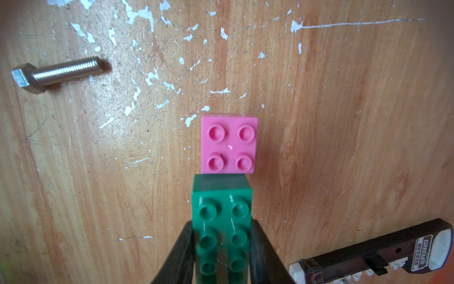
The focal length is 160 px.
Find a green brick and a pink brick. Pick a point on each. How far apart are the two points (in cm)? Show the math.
Green brick: pixel (221, 197), depth ≈ 8.0 cm
Pink brick: pixel (229, 133), depth ≈ 8.8 cm
Gap in the image plane ≈ 3.0 cm
Depth gap = 8.8 − 8.0 = 0.8 cm
Straight-line distance = √(gap in the image plane² + depth gap²) = √(3.0² + 0.8²) = 3.1 cm
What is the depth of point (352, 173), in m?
0.23
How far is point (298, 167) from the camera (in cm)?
21.4
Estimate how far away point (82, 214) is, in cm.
19.7
